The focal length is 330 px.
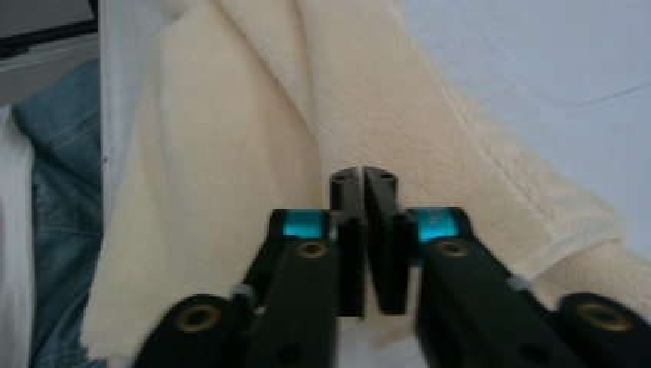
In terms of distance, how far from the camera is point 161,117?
0.625 feet

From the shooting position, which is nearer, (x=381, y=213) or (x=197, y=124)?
(x=381, y=213)

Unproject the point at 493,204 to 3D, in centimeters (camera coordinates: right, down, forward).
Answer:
(8.1, 1.0, 16.0)

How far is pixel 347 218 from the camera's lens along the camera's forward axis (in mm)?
83

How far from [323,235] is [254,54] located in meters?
0.166

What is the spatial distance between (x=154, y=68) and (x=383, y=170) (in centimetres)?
17.3

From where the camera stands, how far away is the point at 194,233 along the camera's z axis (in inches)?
6.37

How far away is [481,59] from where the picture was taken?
233 millimetres

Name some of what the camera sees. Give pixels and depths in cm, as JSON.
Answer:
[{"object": "towel", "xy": [231, 190], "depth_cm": 17.1}]

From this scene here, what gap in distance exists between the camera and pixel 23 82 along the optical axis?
3.629 ft

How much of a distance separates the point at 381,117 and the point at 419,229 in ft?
0.366

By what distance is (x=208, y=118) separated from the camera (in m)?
0.188

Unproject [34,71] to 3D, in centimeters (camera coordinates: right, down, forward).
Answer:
(-98.7, -38.2, 112.7)

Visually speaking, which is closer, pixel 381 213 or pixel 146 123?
pixel 381 213

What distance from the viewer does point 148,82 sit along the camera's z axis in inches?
8.39

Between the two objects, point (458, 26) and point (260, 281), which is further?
point (458, 26)

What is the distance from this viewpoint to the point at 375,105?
0.183 meters

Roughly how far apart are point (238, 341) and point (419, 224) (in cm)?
4.7
